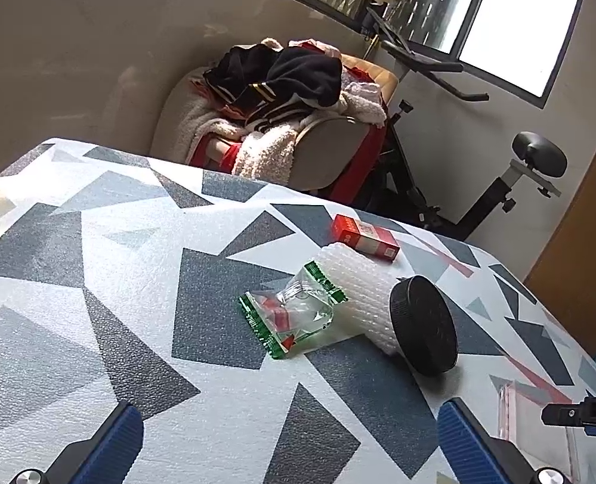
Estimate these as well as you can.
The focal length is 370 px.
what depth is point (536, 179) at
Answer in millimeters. 1015
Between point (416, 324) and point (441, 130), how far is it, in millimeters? 1394
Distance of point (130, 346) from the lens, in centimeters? 22.5
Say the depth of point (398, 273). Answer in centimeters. 47.5
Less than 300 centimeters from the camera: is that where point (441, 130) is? yes
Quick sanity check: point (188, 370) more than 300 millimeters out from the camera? no
